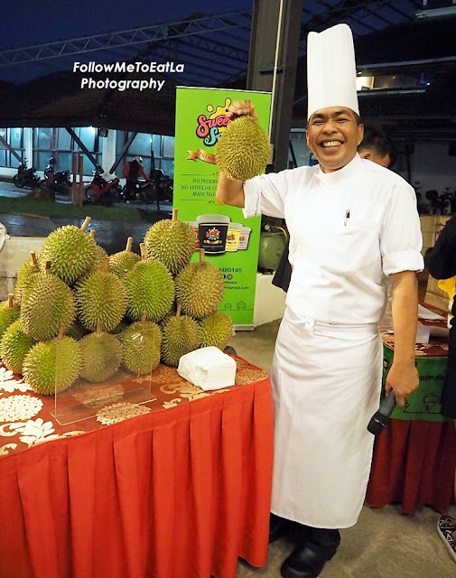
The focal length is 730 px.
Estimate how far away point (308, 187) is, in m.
2.740
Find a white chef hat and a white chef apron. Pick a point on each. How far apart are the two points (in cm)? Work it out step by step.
White chef hat: at (331, 69), depth ~ 261.0 cm
White chef apron: at (323, 420), depth ~ 268.4 cm
Difference in the image plane ~ 127.2 cm
Depth difference = 268.4 - 261.0 = 7.4 cm
Distance = sqrt(difference in the image plane**2 + depth difference**2) = sqrt(127.2**2 + 7.4**2) = 127.4 cm
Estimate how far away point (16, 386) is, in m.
2.396
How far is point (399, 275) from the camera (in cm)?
254.5
